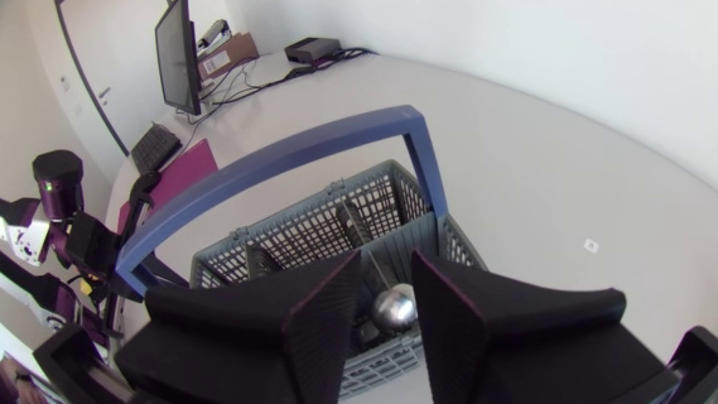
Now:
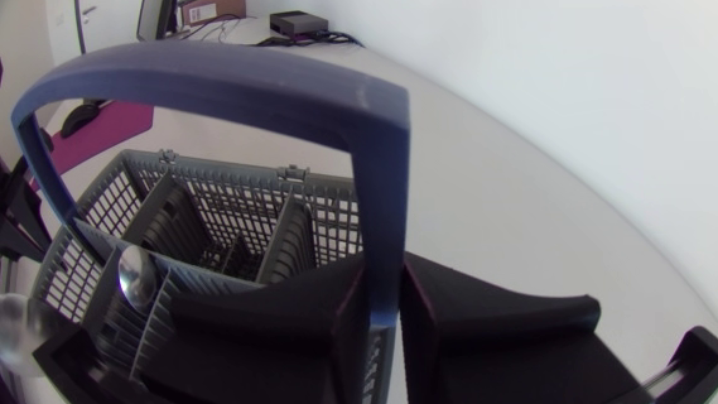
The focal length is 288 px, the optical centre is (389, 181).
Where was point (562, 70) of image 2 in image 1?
[547, 28]
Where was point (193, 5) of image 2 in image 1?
[207, 59]
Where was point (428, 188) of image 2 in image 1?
[462, 159]
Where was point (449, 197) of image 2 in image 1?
[480, 161]
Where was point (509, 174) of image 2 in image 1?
[526, 130]
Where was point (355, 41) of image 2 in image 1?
[368, 51]
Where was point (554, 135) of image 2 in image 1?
[558, 86]
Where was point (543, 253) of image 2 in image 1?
[564, 186]
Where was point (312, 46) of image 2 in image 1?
[333, 66]
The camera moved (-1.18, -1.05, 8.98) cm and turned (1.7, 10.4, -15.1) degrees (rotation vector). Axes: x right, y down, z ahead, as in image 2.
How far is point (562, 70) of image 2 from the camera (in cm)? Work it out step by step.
Match in image 1: (547, 28)
Lens distortion: too large to triangulate
Estimated depth ≈ 37.9 cm
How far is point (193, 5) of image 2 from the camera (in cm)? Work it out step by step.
Match in image 1: (207, 59)
Lens distortion: too large to triangulate
Estimated depth ≈ 128.8 cm
